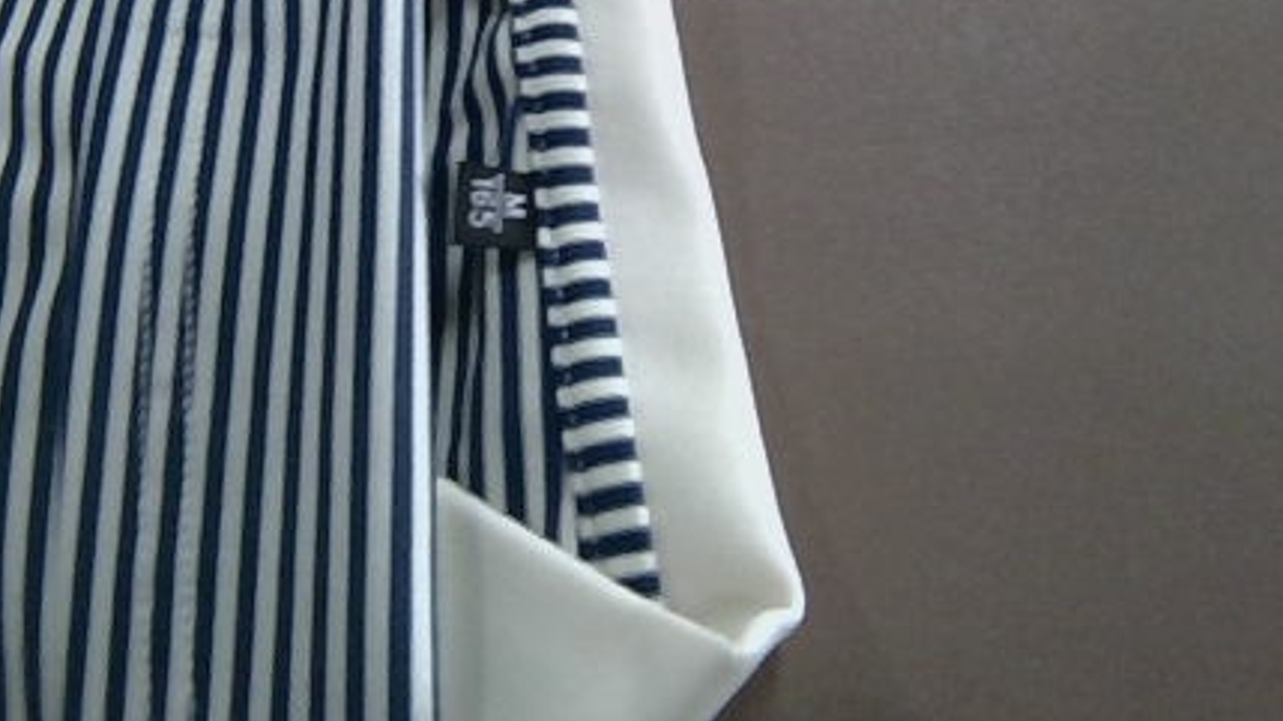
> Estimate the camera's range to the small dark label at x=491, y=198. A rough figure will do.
The distance between the lens and the small dark label at x=491, y=198 is 9 in.
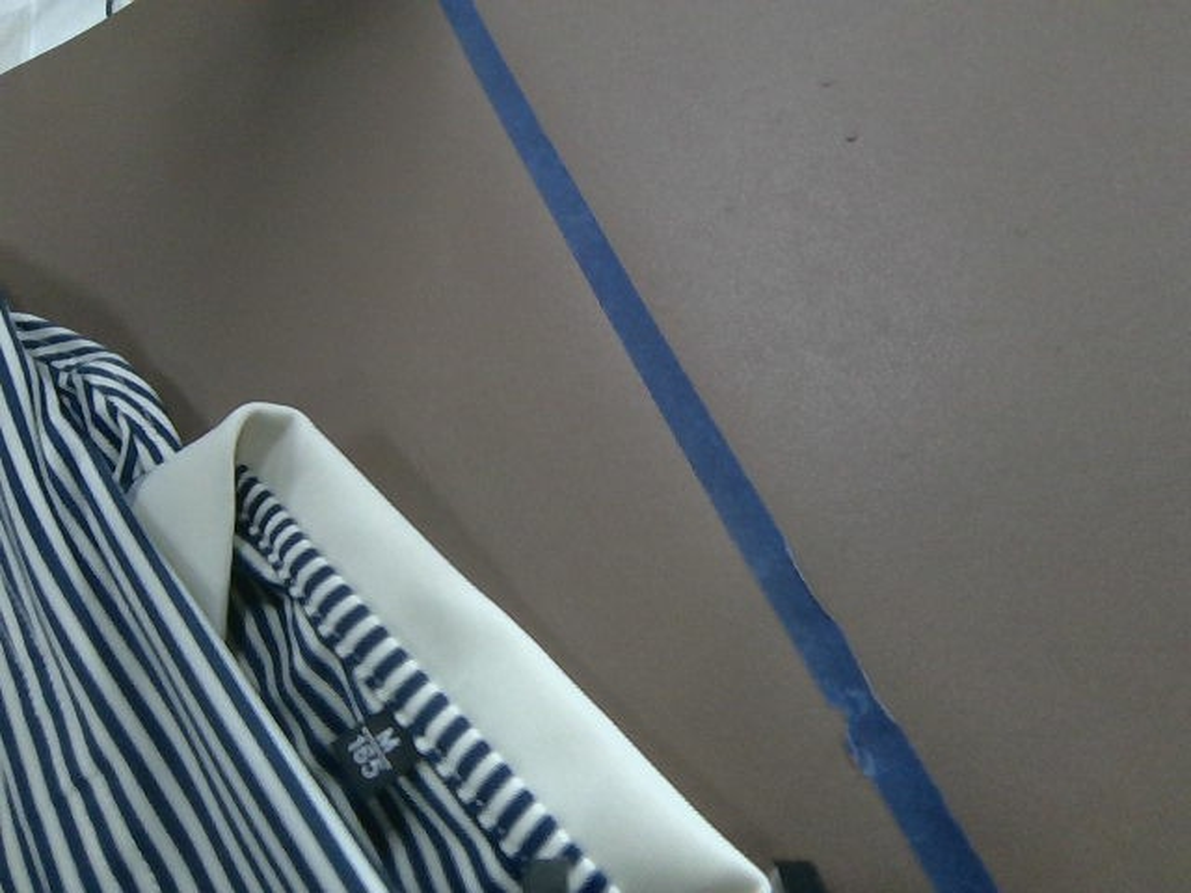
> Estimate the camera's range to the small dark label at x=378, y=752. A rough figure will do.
The distance between the lens and the small dark label at x=378, y=752 is 7 in.
